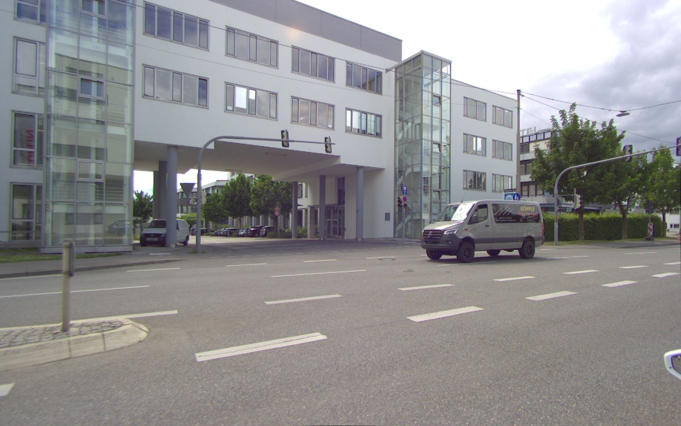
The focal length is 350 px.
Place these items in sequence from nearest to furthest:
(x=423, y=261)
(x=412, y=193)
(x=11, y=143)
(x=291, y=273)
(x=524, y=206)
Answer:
(x=291, y=273) < (x=423, y=261) < (x=524, y=206) < (x=11, y=143) < (x=412, y=193)

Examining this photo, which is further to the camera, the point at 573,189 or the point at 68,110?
the point at 573,189

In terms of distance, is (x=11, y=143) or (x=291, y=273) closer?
(x=291, y=273)

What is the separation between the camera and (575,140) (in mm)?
28190

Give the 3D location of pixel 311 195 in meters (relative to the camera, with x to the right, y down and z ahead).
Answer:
(-3.72, -2.27, 41.87)

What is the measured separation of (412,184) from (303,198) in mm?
25666

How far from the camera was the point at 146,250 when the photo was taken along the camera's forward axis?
15303 millimetres

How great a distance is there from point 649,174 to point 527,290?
3986 cm

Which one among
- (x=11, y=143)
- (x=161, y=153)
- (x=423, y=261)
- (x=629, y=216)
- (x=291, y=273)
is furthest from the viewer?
(x=629, y=216)

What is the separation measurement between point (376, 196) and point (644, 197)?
23.7 metres

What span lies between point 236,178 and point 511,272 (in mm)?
54451

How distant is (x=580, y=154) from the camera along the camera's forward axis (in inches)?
1027

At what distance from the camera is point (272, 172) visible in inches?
1592

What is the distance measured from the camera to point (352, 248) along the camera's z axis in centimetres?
1776

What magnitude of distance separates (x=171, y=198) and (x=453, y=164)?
2598 cm

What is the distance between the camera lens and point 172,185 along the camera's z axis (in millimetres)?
22168

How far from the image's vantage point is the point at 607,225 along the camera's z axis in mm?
33810

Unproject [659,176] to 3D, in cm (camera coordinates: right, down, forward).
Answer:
(3110, -368, 3437)

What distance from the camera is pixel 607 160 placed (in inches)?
1044

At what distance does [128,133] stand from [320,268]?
13578mm

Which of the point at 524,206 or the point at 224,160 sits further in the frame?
the point at 224,160

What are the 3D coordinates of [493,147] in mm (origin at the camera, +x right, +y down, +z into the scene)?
(18537, -8002, 42933)

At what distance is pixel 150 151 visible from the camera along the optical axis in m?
25.7
